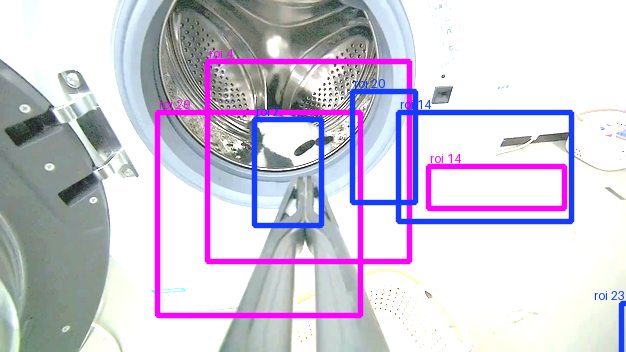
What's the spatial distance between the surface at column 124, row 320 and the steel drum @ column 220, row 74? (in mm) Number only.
645
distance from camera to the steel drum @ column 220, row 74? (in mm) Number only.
607
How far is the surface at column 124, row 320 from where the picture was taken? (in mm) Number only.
553
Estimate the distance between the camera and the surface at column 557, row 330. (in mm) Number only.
466
